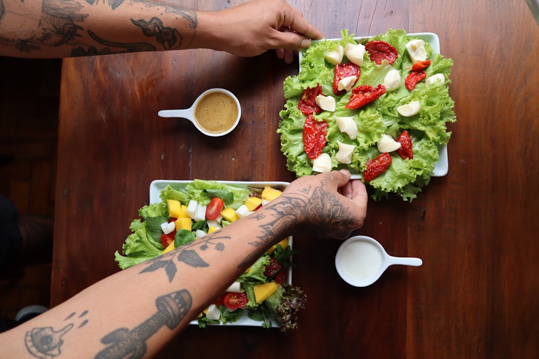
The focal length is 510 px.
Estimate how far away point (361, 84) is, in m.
0.71
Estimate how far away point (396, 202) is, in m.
0.75
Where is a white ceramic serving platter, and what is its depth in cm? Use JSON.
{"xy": [181, 185], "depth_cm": 73.9}
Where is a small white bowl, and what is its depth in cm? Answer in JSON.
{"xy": [365, 260], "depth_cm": 73.6}
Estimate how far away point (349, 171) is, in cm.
71.2
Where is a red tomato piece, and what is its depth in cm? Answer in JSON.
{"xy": [314, 136], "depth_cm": 71.5}
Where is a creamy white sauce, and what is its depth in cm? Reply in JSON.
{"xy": [360, 260], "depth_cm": 73.7}
